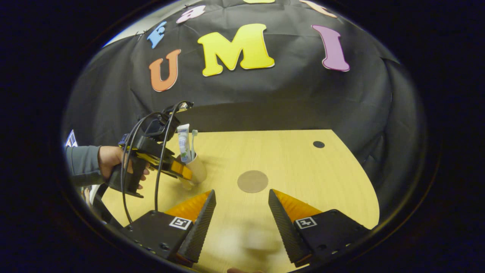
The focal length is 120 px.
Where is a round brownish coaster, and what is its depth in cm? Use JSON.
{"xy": [253, 179], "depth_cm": 38.0}
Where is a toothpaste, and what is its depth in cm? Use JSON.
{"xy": [182, 129], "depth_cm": 33.4}
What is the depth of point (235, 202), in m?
0.311
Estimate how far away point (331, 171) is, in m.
0.328
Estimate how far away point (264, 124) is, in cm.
62.6
